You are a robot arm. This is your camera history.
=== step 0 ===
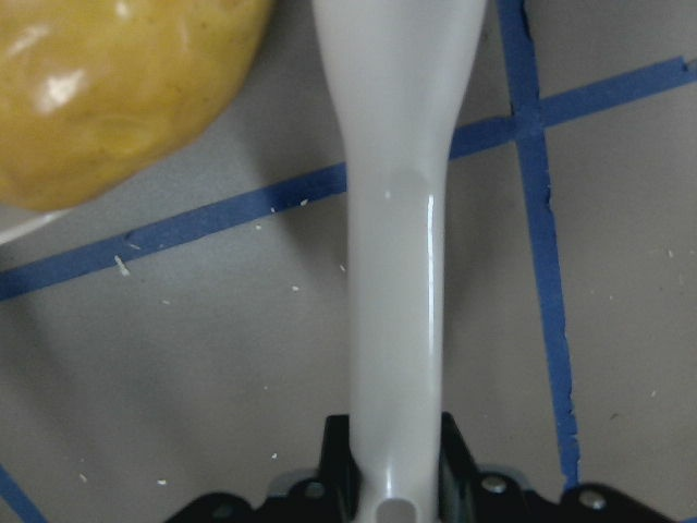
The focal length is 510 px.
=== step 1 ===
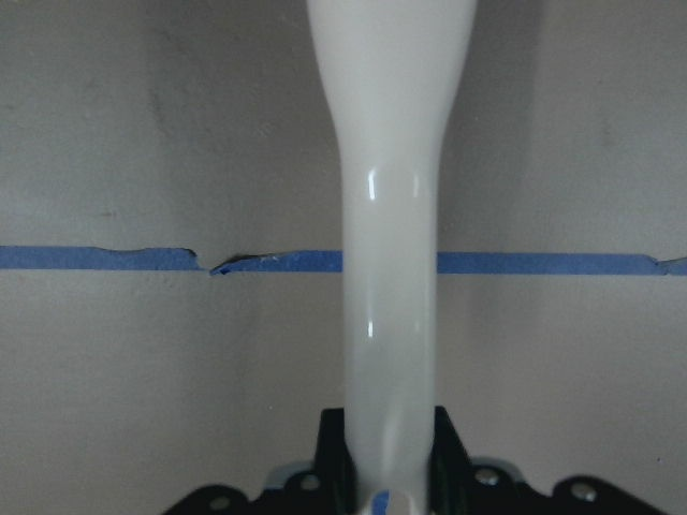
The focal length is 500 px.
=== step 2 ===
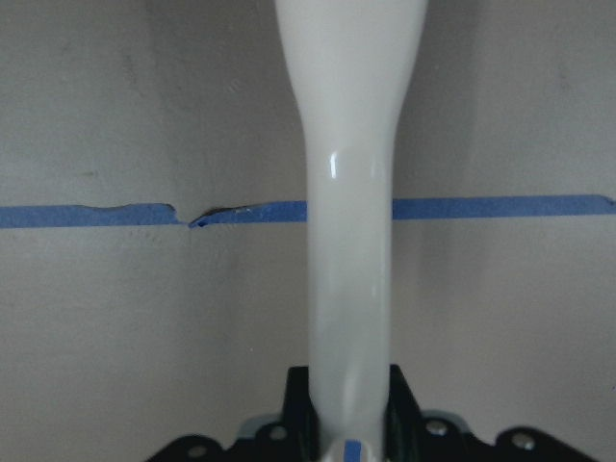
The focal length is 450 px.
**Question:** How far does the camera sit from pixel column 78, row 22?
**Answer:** approximately 15.5 cm

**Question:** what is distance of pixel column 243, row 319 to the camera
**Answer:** approximately 21.7 cm

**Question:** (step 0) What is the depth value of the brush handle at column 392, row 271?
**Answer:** approximately 12.0 cm

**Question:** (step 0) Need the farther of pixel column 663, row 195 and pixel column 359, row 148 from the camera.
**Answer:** pixel column 663, row 195

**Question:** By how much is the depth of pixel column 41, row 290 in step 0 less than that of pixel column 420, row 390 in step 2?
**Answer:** 6.7 cm

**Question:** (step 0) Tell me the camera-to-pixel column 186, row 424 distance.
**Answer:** approximately 20.8 cm

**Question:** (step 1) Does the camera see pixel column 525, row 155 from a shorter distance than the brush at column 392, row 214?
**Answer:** no

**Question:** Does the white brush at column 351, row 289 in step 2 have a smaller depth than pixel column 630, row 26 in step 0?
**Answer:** yes

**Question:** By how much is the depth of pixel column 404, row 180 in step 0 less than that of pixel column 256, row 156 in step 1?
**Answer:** 6.5 cm

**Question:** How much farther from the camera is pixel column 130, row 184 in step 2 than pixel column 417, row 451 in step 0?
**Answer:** 5.6 cm

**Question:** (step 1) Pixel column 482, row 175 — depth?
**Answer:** approximately 19.0 cm

